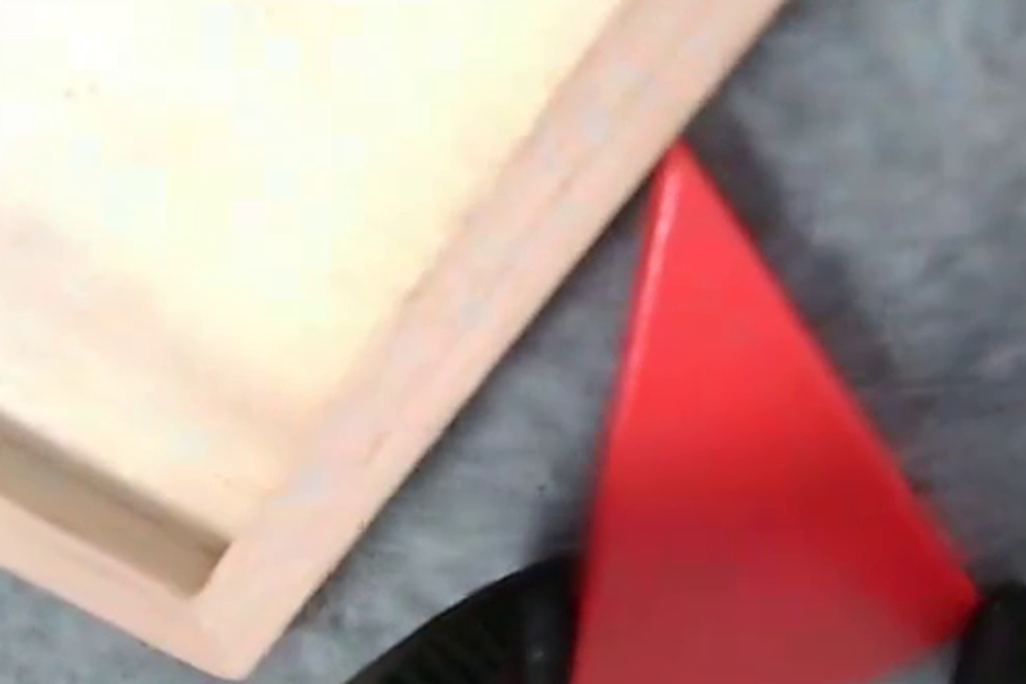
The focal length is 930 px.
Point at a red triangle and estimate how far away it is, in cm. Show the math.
Pixel: (730, 535)
Endpoints: (595, 495), (961, 565)
Size in pixels = √((961 - 595)² + (565 - 495)²) = 373 px
Physical size ≈ 4.6 cm
Distance = focal length × physical size / size in pixels = 930 × 4.6 / 373 = 11.5 cm
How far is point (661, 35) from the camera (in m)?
0.09
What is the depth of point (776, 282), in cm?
10.2
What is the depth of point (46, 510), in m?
0.11
